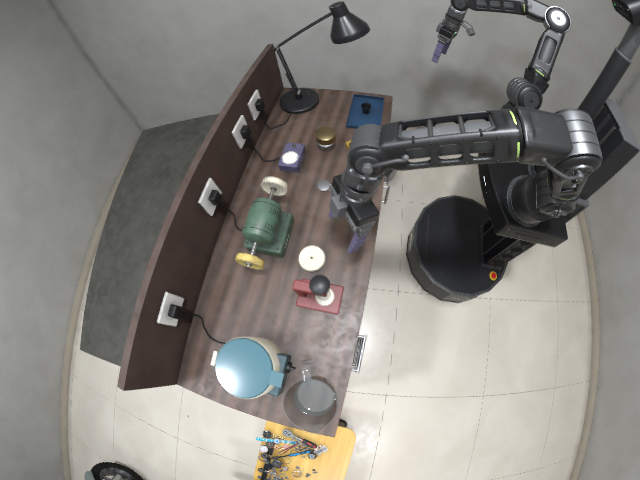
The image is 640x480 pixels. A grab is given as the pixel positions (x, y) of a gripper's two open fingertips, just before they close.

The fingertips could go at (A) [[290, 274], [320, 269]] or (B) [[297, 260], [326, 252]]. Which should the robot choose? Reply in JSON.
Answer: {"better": "B", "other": "finger_hits_object"}

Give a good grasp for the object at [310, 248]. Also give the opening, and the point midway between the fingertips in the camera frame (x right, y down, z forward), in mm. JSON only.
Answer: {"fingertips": [[297, 266], [327, 255]], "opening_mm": 90, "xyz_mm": [-21, 60, 774]}

